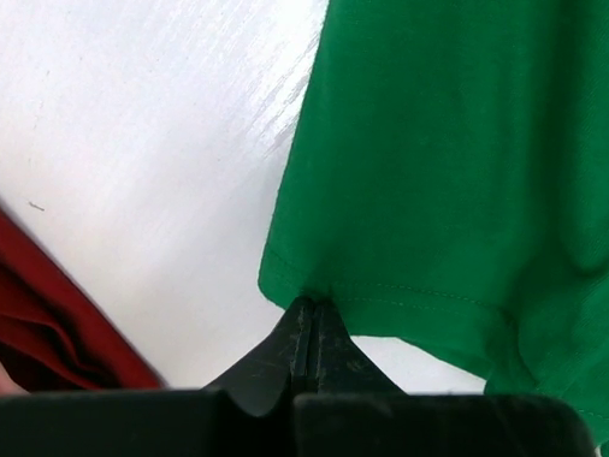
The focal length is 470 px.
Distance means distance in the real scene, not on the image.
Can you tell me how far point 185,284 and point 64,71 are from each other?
84 millimetres

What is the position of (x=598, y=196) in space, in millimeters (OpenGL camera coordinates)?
(73, 8, -111)

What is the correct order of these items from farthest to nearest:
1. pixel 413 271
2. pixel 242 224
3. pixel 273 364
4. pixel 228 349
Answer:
1. pixel 228 349
2. pixel 242 224
3. pixel 413 271
4. pixel 273 364

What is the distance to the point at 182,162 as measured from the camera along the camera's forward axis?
16.1 cm

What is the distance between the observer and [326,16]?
0.392ft

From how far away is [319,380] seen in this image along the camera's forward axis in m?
0.080

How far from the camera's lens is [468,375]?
174 mm

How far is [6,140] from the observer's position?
0.176 metres

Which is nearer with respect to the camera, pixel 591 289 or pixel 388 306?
pixel 591 289

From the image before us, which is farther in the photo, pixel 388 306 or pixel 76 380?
pixel 76 380

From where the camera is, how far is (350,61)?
117mm

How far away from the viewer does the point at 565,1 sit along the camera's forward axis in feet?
0.335

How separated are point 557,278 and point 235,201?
4.06 inches

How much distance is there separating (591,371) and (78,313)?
19.6cm

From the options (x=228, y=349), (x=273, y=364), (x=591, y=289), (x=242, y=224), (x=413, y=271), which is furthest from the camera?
(x=228, y=349)

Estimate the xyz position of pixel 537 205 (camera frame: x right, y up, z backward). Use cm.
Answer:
(6.2, 0.6, -12.1)

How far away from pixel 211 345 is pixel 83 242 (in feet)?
0.216

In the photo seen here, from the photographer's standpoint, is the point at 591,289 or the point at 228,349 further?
the point at 228,349

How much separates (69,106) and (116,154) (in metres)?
0.020

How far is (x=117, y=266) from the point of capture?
0.193 m

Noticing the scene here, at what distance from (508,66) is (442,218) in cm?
4.2

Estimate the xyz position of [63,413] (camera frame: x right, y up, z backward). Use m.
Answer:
(-0.017, -0.013, -0.034)

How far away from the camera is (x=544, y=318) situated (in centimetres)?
12.7
